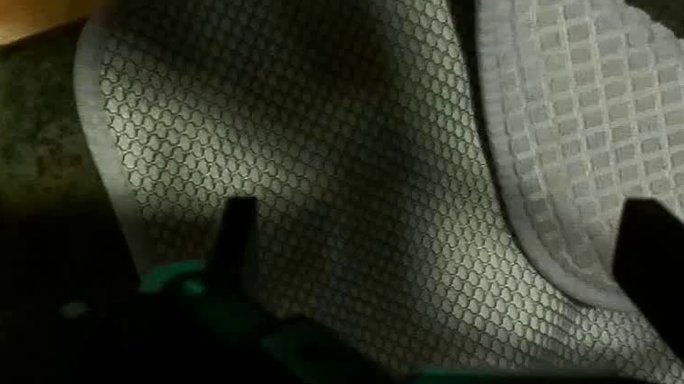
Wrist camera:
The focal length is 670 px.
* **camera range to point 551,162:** 0.340 m.
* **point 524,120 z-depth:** 0.331 m.
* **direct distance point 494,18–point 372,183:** 0.096 m.
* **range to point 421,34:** 0.318 m.
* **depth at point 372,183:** 0.328 m.
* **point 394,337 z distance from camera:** 0.349 m.
